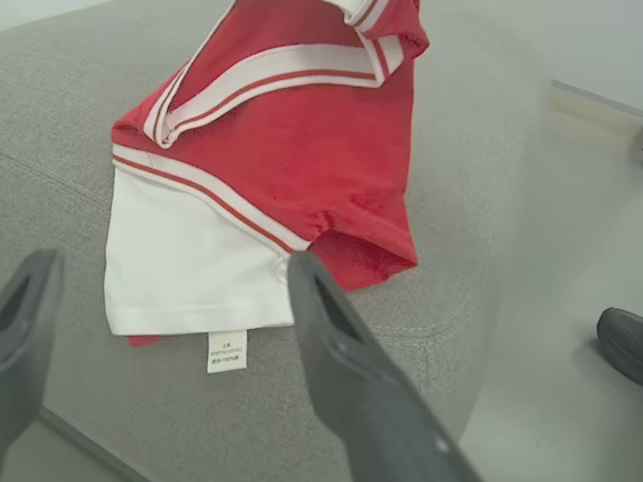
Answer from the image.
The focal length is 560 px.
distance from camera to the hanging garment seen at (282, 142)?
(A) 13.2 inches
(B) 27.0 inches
A
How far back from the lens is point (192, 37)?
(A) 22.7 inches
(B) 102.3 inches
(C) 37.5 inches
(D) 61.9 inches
A
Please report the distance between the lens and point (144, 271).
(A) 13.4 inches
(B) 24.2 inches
A
